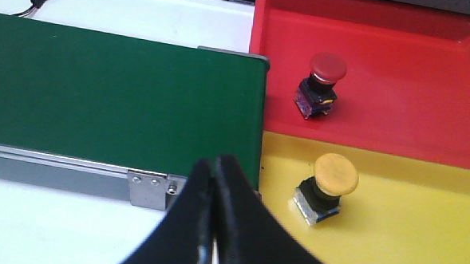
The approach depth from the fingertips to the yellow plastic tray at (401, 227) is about 21.7 cm.
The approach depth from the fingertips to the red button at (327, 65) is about 29.4 cm.
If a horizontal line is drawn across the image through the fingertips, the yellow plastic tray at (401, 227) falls below it.
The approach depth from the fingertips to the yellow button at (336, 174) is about 18.9 cm.
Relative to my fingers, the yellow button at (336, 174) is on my right.
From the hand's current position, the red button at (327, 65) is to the right.
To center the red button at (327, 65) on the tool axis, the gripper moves 11.5 cm right and 5.9 cm down.
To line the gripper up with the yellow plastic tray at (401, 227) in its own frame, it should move 18.1 cm right and 20.0 cm down.
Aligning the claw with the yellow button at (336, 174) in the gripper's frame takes 10.1 cm right and 12.1 cm down.
